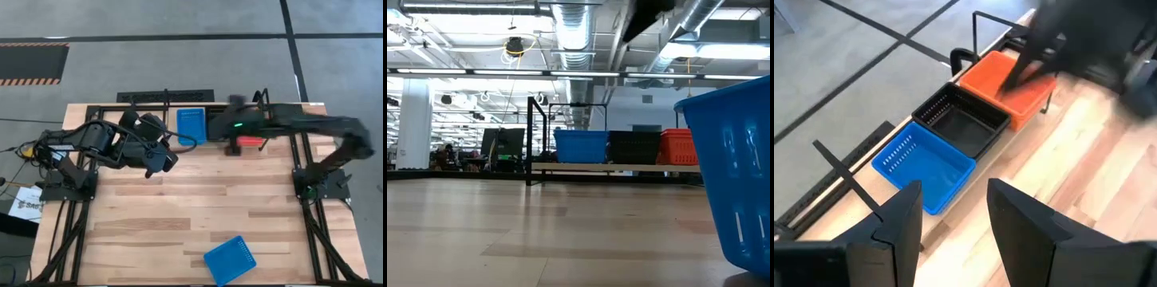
Please say if the blue baskets at 924,162 is on the left or right of the tool.

left

What distance along the pointing axis separates the jaws from the blue baskets at 924,162? [inches] Number only.

14.8

